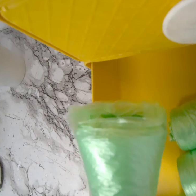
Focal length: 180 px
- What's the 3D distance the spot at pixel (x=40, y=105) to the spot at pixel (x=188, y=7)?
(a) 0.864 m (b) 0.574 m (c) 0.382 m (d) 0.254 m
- (d) 0.254 m
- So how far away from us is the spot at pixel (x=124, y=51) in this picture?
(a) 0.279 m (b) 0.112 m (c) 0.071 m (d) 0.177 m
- (b) 0.112 m
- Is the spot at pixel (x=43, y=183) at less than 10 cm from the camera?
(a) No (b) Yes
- (a) No
